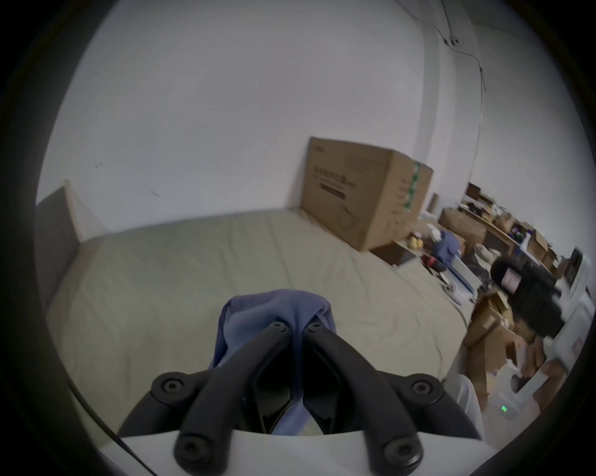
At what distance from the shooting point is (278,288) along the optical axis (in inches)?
21.62

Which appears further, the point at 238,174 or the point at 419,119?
the point at 419,119

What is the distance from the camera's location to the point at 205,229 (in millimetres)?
811

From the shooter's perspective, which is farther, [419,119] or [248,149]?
[419,119]

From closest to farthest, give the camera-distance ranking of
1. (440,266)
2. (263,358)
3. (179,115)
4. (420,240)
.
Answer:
1. (263,358)
2. (179,115)
3. (440,266)
4. (420,240)

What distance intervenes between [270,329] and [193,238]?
0.798 meters

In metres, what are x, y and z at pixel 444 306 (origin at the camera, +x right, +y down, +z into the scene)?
(0.601, 0.281, 0.525)

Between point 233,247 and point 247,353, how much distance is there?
2.276ft

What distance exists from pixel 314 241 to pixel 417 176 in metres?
0.649

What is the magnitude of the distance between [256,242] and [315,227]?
366 mm

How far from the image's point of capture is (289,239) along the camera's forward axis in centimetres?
83.1

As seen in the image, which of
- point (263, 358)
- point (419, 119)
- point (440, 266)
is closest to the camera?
point (263, 358)

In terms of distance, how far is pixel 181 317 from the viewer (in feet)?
1.257

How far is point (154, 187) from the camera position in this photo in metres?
0.688

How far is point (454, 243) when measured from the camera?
2.648ft

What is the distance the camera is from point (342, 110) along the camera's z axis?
1001 millimetres

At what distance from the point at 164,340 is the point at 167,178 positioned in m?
0.774

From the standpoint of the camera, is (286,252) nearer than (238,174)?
Yes

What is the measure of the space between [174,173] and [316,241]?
0.815m

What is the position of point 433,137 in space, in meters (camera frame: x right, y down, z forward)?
(1.848, -1.387, 1.680)

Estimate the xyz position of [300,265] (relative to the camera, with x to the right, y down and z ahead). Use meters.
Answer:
(0.006, 0.104, 0.669)

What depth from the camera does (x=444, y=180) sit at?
1.944 metres

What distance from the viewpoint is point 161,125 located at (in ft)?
1.847
